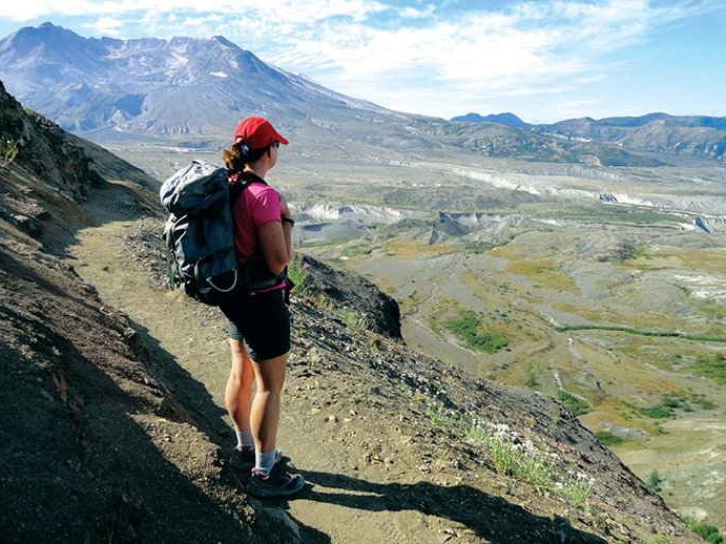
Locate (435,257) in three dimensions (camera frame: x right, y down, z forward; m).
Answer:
(11.24, -2.19, 75.89)

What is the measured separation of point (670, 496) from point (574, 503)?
14.6 m

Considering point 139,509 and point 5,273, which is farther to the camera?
point 5,273

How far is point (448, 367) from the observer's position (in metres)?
10.5

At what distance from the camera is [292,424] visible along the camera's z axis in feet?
14.6

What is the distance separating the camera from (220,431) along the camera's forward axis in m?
4.11

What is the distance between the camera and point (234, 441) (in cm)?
401

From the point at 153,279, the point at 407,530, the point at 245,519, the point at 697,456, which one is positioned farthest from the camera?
the point at 697,456

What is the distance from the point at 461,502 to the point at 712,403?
40.5 metres

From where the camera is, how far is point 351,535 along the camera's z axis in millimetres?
3068

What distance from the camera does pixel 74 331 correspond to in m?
3.87

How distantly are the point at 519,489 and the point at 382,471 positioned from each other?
1175 millimetres

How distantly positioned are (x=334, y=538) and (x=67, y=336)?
2467 mm

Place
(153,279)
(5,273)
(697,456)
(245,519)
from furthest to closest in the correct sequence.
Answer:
(697,456) → (153,279) → (5,273) → (245,519)

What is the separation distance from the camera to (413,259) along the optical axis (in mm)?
75446

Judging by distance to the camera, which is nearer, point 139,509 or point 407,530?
point 139,509

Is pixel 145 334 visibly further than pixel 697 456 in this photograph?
No

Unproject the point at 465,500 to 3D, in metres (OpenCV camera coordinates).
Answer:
(0.76, 1.70, 3.64)

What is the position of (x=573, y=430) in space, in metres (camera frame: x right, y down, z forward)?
(4.71, 3.55, 10.99)

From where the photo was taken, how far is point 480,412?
24.5 ft

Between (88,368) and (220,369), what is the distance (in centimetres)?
204

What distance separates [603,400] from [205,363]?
35.1 meters

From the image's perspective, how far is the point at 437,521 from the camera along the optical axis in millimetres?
3327
